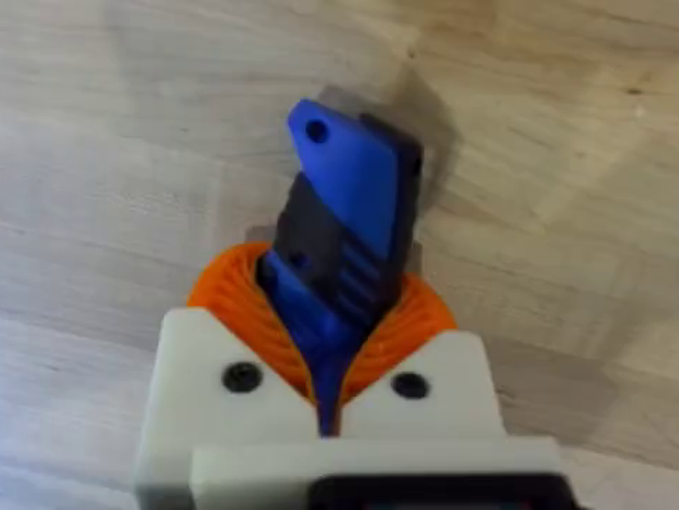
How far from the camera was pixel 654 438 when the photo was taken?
0.238 meters

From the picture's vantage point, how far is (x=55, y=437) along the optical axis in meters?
0.249

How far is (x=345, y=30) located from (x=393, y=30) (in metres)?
0.017

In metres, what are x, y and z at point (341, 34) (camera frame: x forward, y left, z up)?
(0.180, -0.001, 0.077)

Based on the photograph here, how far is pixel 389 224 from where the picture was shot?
0.599 feet

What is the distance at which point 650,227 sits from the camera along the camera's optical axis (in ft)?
0.666

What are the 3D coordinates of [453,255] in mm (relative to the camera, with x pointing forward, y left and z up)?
(209, -45, 0)

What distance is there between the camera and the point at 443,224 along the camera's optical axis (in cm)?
20.5

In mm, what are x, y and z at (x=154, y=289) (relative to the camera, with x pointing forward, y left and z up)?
(218, 79, -15)

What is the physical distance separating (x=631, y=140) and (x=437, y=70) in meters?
0.075

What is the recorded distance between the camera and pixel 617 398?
0.760ft

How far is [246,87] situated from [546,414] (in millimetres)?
189

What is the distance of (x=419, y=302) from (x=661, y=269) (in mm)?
105

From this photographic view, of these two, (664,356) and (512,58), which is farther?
(664,356)

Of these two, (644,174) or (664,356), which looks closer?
(644,174)

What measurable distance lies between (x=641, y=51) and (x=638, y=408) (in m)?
0.149

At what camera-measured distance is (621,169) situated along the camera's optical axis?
0.640 feet

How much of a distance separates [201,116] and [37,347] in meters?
0.133

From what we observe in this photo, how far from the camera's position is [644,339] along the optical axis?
8.68 inches

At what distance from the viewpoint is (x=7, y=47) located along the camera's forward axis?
0.184 metres

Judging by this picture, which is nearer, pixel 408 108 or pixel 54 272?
pixel 408 108
